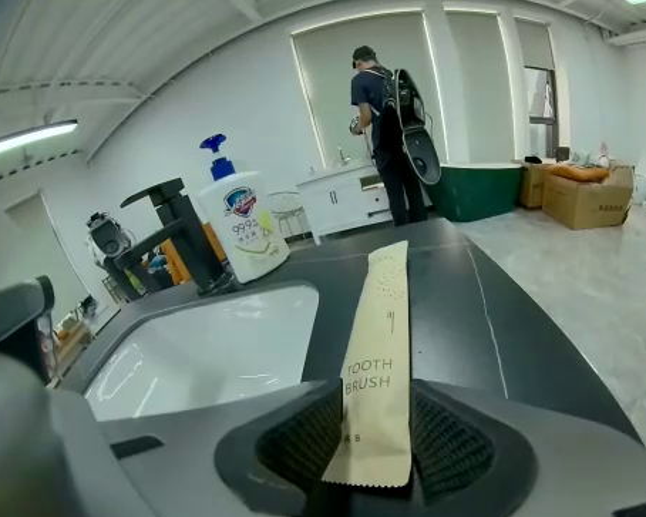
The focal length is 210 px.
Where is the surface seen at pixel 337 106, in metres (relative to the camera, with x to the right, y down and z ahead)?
(0.103, -1.829, 2.335)

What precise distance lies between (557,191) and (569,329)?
1.670 metres

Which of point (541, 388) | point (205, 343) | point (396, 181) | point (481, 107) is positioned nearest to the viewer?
point (541, 388)

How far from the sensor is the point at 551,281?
87.9cm

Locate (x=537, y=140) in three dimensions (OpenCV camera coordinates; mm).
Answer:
(3095, -1930, 2048)

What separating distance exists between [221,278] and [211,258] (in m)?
0.037

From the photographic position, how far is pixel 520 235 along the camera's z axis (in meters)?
1.421

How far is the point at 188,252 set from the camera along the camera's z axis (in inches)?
13.15

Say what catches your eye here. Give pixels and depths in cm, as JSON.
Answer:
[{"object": "long tan paper toothbrush packet", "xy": [379, 338], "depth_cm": 14.0}]

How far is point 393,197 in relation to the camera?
172.0 centimetres

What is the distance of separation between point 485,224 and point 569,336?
153.1 cm

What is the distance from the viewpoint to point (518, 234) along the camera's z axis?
56.72 inches

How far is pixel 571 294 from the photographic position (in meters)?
0.727

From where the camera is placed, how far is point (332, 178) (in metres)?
2.226

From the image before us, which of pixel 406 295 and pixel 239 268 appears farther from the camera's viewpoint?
pixel 239 268

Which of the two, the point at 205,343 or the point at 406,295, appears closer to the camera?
the point at 406,295

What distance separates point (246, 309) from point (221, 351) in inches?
2.51

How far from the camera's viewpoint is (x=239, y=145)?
2.620m
